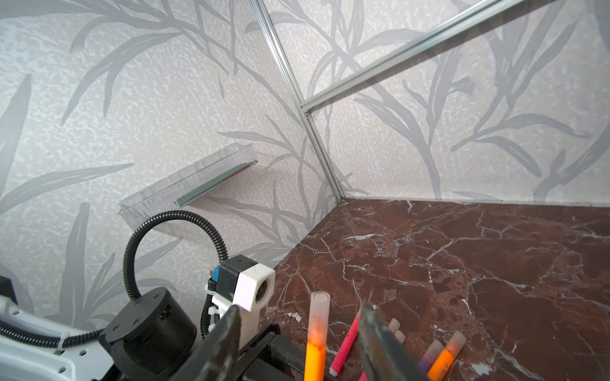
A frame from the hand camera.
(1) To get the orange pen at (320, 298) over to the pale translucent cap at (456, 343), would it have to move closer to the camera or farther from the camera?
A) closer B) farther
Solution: B) farther
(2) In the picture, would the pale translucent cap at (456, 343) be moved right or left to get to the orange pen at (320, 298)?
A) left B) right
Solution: A) left
